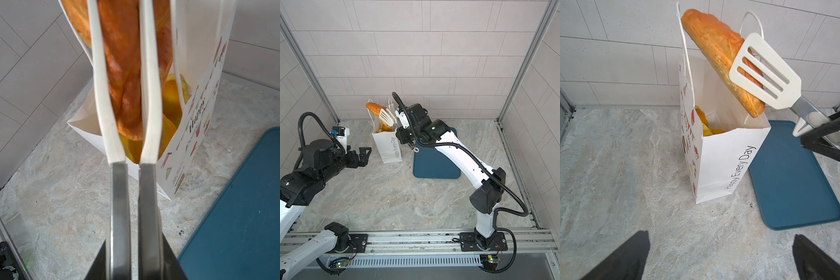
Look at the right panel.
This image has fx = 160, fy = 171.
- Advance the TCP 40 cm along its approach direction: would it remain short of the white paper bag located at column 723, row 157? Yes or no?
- No
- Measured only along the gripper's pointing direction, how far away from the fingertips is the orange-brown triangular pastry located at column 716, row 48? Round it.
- 0.15 m in the pointing direction.
